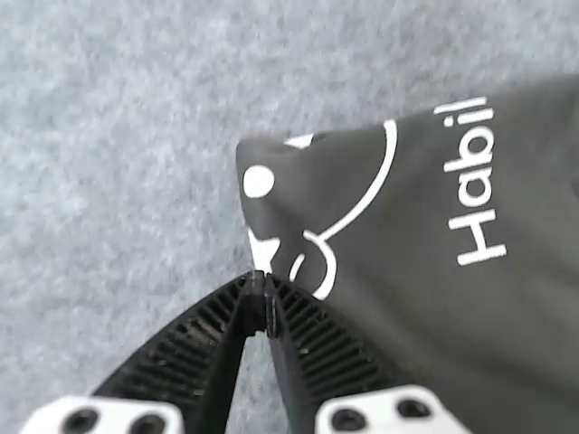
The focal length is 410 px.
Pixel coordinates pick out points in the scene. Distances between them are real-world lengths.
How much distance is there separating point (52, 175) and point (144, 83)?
4.7cm

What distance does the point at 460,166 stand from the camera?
0.467 feet

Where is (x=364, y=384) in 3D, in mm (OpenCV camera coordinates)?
(17, 34, 82)

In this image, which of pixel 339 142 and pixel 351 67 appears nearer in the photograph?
pixel 339 142

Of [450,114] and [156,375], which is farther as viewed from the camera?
[450,114]

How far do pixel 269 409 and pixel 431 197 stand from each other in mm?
93

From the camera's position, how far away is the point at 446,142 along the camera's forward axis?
141 millimetres

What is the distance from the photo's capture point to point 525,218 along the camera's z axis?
143 mm

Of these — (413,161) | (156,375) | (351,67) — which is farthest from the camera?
(351,67)

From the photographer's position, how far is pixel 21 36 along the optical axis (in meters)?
0.155

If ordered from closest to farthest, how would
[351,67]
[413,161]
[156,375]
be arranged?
[156,375] < [413,161] < [351,67]

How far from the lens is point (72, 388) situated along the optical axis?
0.139 m

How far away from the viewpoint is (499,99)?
5.67 inches

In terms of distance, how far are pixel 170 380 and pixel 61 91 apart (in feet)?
0.395

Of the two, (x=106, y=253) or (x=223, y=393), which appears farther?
(x=106, y=253)

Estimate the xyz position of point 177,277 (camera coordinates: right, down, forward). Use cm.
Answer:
(-3.7, 2.3, 14.8)

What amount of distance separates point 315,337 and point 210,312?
28mm

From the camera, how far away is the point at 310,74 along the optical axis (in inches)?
6.51

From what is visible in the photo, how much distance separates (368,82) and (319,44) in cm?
2.5

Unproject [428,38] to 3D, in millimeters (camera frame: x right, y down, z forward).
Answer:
(62, -73, 174)

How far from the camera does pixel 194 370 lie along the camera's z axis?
0.086 m

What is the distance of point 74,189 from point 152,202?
0.028 meters

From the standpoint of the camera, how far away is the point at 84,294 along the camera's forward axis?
14.4 centimetres
